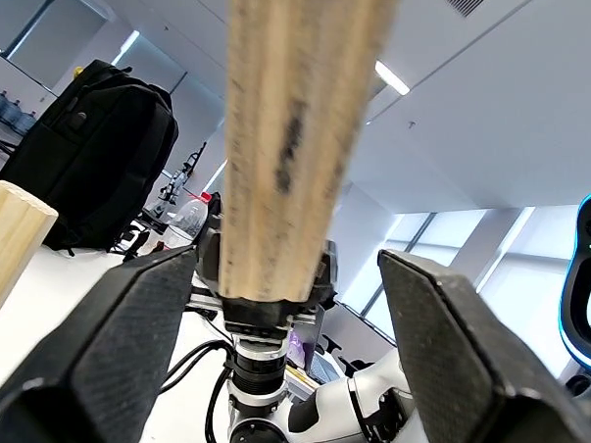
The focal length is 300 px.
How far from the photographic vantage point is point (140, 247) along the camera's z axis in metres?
0.871

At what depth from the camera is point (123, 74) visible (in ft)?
2.241

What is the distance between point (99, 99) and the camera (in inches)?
25.29

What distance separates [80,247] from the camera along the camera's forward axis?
76.3 cm

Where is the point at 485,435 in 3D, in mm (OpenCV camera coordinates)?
(34, 38, 50)

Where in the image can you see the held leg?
(295, 139)

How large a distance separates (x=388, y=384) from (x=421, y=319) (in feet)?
1.076

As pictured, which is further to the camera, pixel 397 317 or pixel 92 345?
pixel 397 317

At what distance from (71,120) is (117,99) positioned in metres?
0.101

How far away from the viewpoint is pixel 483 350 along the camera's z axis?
5.2cm

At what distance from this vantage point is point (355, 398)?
0.338 meters

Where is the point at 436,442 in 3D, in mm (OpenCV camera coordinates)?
(32, 50, 63)

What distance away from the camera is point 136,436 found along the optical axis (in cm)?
6.5

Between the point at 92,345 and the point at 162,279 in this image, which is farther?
the point at 162,279

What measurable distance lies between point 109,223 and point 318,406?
0.675 metres

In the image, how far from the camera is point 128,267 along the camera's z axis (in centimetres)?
7.3

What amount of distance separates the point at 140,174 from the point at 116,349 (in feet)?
2.605

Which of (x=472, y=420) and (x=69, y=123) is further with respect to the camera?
(x=69, y=123)
